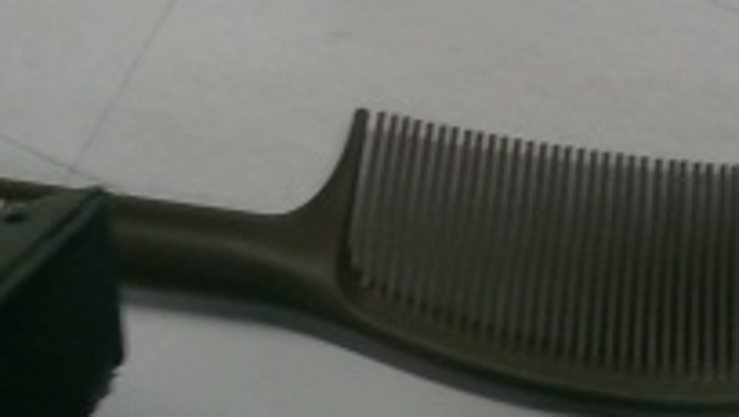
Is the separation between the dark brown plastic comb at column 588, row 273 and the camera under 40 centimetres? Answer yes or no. yes
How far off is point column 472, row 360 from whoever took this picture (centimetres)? around 15.1 centimetres
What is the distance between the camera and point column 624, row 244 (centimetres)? around 15.7 centimetres
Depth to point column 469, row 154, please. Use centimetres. around 16.6 centimetres
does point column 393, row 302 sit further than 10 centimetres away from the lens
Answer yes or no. yes
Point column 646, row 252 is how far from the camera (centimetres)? around 15.7 centimetres
